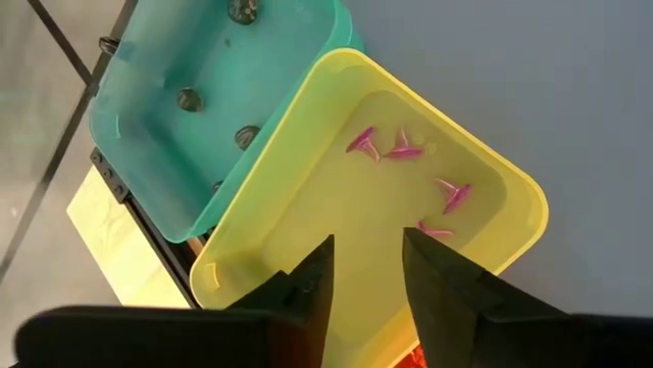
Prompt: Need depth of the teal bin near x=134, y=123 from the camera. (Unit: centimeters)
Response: Looks like 26.7 centimeters.

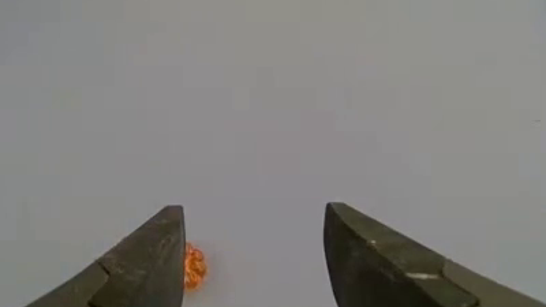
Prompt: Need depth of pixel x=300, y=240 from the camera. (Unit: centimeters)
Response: Looks like 24.3 centimeters.

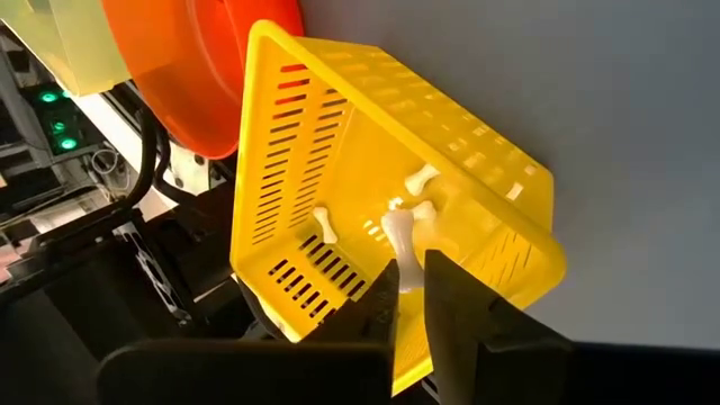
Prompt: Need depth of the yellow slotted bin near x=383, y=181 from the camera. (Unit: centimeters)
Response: Looks like 18.3 centimeters.

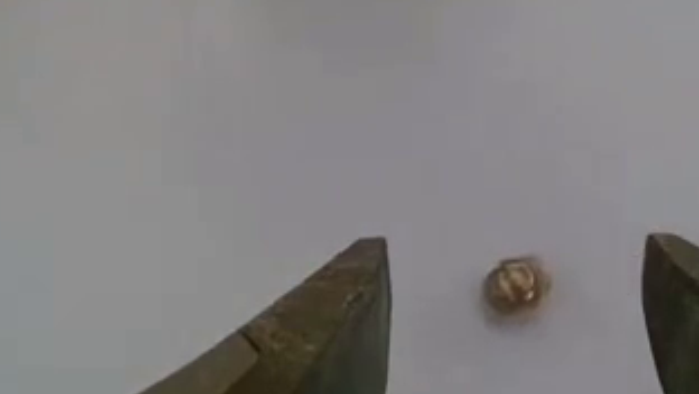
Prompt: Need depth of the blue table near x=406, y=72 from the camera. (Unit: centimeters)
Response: Looks like 28.3 centimeters.

